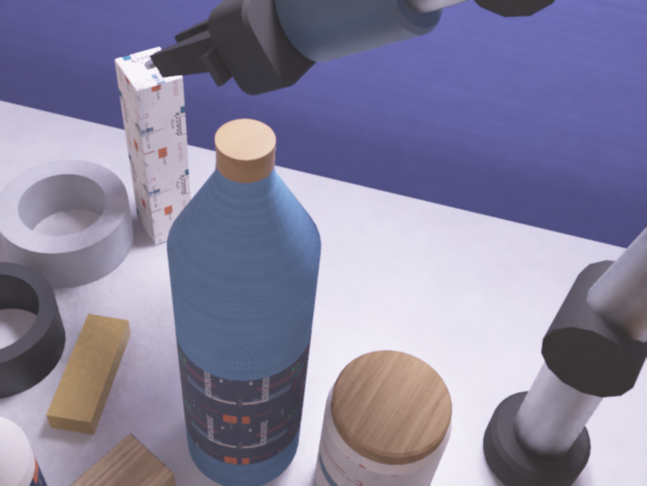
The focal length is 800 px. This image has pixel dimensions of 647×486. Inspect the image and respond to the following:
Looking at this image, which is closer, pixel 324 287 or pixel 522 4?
pixel 522 4

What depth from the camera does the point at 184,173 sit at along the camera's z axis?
27.71 inches

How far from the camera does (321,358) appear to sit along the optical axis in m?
0.68

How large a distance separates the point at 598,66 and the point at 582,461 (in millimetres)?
357

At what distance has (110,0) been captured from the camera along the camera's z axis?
82.0cm

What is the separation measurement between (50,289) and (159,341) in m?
0.10

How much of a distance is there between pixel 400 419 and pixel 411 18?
250 millimetres

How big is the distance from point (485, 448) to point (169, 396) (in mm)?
256

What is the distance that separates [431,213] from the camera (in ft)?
2.65

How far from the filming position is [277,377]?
496 mm

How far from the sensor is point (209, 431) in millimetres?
545

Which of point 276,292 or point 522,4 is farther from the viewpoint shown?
point 276,292

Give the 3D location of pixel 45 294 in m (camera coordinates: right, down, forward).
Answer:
(-0.225, 0.042, 0.647)

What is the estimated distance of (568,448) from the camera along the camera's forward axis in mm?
598

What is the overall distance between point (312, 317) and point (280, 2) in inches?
7.37

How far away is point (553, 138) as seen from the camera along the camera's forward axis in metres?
0.81

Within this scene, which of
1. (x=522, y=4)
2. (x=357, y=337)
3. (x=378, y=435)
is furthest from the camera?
(x=357, y=337)

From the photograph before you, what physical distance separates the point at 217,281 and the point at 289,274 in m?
0.04

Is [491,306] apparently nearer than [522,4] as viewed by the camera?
No

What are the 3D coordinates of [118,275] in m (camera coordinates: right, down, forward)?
(-0.186, 0.030, 0.725)

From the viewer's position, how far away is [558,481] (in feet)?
1.94

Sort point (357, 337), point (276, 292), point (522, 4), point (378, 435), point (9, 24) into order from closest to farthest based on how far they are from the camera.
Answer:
point (522, 4), point (276, 292), point (378, 435), point (357, 337), point (9, 24)

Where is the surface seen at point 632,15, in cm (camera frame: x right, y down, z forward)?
(26.7, -19.6, 69.2)
